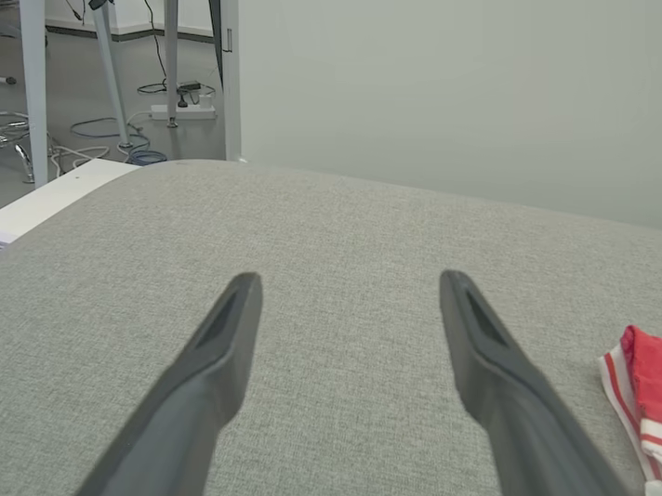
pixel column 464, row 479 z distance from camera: 8.4 inches
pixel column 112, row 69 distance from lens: 54.8 inches
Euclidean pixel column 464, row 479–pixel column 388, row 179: 23.7 inches
